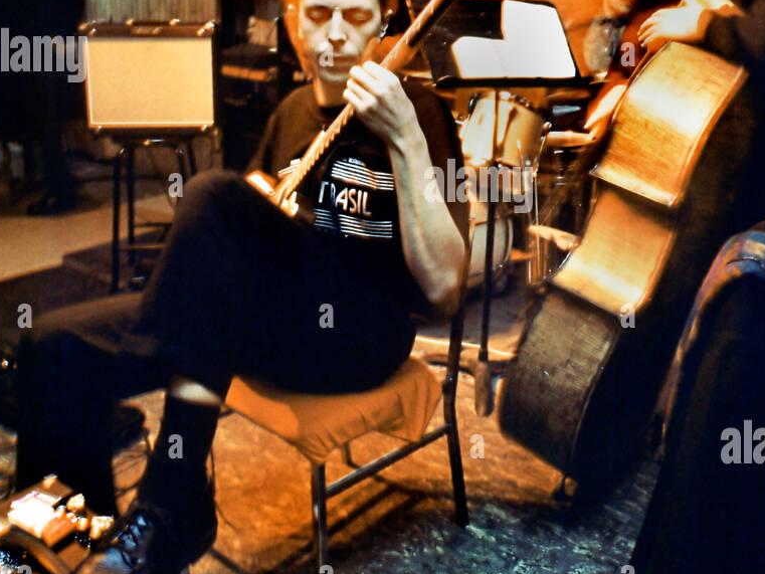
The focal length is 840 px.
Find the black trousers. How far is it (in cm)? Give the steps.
Location: (204, 331)
Endpoints: (20, 405), (361, 264)
Size in the image = √((361 − 20)² + (405 − 264)²) = 369 px
Actual size ≈ 57.0 cm
Distance = focal length × actual size / size in the image = 840 × 57.0 / 369 = 129.8 cm
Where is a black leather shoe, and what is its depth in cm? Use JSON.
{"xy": [134, 565], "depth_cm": 117.7}
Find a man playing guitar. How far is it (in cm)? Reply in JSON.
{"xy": [252, 291], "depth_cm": 127.9}
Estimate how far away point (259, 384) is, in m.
1.318
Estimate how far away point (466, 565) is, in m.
1.468
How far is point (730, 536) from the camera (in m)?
1.286
